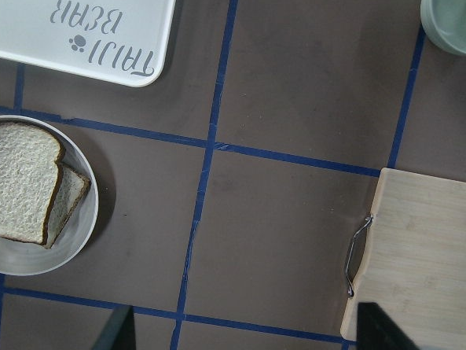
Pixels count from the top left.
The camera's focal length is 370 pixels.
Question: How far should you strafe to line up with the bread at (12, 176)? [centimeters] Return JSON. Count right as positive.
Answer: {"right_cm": -25.6}

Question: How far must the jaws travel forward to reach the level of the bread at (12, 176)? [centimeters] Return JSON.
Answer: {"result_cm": 28.1}

